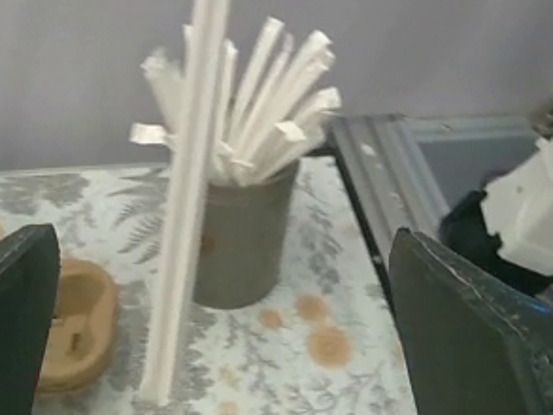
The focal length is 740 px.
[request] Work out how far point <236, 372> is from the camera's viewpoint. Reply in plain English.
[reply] I'd say 622 mm.
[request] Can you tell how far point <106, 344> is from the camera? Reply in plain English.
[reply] Roughly 545 mm.
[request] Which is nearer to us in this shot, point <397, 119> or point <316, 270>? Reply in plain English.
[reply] Point <316, 270> is in front.
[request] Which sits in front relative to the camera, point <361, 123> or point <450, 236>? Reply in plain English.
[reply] Point <450, 236> is nearer the lens.
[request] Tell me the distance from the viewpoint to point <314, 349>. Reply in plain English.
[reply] 646 mm, roughly.
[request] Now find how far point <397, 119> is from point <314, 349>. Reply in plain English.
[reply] 331 mm or so.
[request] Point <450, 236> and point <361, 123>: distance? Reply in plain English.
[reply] Straight line: 289 mm.
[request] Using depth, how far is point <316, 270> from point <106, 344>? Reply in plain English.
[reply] My estimate is 230 mm.
